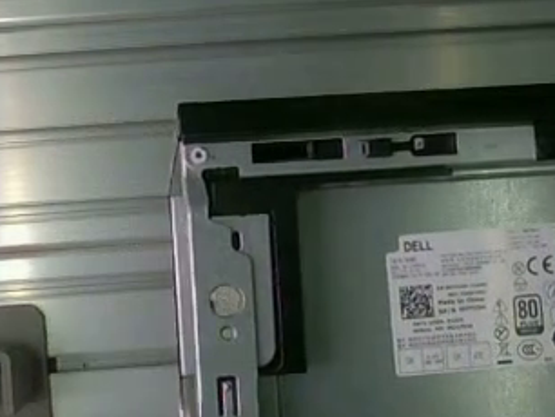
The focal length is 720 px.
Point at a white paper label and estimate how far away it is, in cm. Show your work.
Pixel: (541, 292)
Edges: (509, 228), (521, 364)
Span in the image = sqrt((521 - 509)^2 + (364 - 228)^2) = 137 px
Physical span ≈ 4.1 cm
Depth = focal length * physical span / span in the image = 720 * 4.1 / 137 = 21.5 cm
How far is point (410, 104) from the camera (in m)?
0.208
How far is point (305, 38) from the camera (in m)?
0.379
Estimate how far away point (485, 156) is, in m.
0.209
